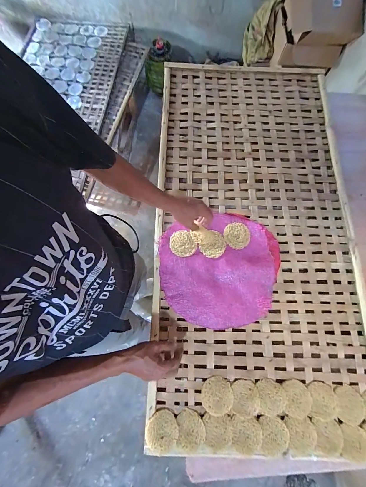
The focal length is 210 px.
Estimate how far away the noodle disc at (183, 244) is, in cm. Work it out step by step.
Opposite edges: (169, 244), (197, 244)
Real size ≈ 8.5 cm
Size in pixels = 197 - 169 = 28 px
Distance = focal length × real size / size in pixels = 210 × 8.5 / 28 = 63.8 cm
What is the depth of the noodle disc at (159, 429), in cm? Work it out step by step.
Opposite edges: (161, 408), (161, 455)
Real size ≈ 11.2 cm
Size in pixels = 455 - 408 = 47 px
Distance = focal length × real size / size in pixels = 210 × 11.2 / 47 = 50.0 cm
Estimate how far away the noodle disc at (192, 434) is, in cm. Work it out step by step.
Opposite edges: (190, 409), (191, 454)
Real size ≈ 11.0 cm
Size in pixels = √((191 - 190)² + (454 - 409)²) = 45 px
Distance = focal length × real size / size in pixels = 210 × 11.0 / 45 = 51.3 cm
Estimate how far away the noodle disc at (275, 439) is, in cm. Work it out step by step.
Opposite edges: (274, 416), (274, 457)
Real size ≈ 9.9 cm
Size in pixels = 457 - 416 = 41 px
Distance = focal length × real size / size in pixels = 210 × 9.9 / 41 = 50.7 cm
